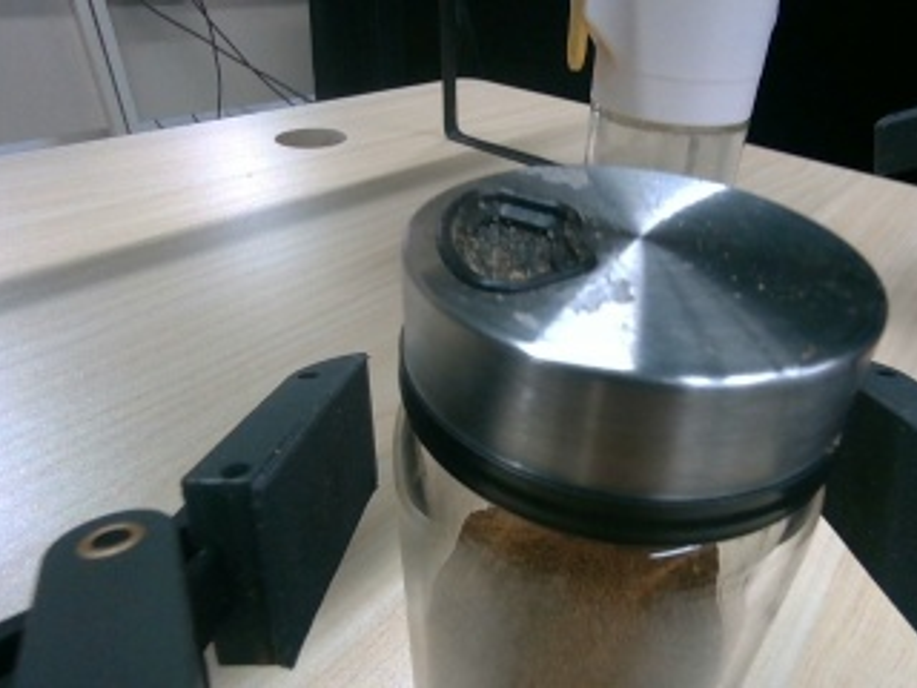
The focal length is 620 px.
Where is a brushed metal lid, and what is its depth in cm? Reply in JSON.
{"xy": [646, 319], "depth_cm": 7.2}
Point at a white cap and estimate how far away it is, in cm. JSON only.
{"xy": [680, 58], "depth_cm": 19.9}
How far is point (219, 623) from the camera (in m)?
0.067
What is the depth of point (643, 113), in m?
0.214
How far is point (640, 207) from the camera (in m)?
0.094
